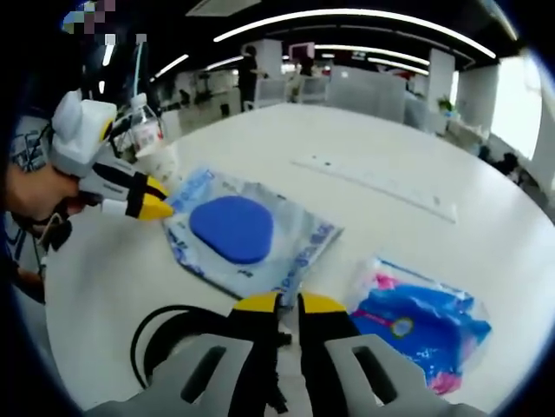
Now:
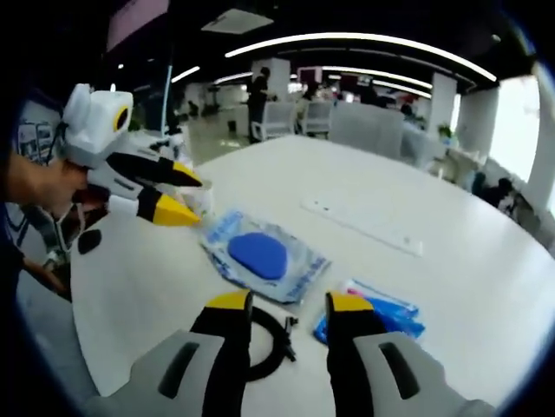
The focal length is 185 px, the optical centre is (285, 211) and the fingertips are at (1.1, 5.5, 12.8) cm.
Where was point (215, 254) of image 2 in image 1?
[172, 229]
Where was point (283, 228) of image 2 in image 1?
[266, 186]
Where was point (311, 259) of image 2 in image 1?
[312, 227]
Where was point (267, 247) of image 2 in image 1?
[244, 214]
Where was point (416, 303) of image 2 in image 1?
[468, 290]
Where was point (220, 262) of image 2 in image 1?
[176, 241]
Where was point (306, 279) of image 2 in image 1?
[303, 261]
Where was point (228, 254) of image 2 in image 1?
[189, 230]
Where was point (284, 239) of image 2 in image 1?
[268, 201]
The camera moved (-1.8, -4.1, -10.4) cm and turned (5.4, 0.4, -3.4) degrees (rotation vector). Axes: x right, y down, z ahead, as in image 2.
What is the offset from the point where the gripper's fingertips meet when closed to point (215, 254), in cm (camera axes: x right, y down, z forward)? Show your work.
In image 1: (172, 229)
Lens distortion: too large to triangulate
Depth ≈ 28.7 cm
Right of the camera ≈ -11.8 cm
Down from the camera ≈ 7.1 cm
From the fingertips = (right, down, depth) - fingertips = (-11.8, 7.1, 28.7) - (1.1, 5.5, 12.8) = (-12.9, 1.6, 15.9) cm
Between the fingers? no
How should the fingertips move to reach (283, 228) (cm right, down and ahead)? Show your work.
In image 1: (266, 186)
Lens distortion: small
Corrected for the turn = (266, 186) rotated by (-5.4, -0.4, 3.4) degrees = (266, 202)
Shift in y = 202 - 228 = -26 px
Pixels from centre = 202 - 211 = -9 px
Depth = (focal length * move down - pixels from centre * move ahead) / shift = (185 * (-4.1) - (-9) * (-10.4)) / (-26) = (-758.5 - 93.6) / (-26) = -852.1 / (-26) = 32.8 cm
Right of the camera ≈ -0.5 cm
Down from the camera ≈ 3.1 cm
From the fingertips = (right, down, depth) - fingertips = (-0.5, 3.1, 32.8) - (1.1, 5.5, 12.8) = (-1.6, -2.4, 20.0) cm
Between the fingers? no
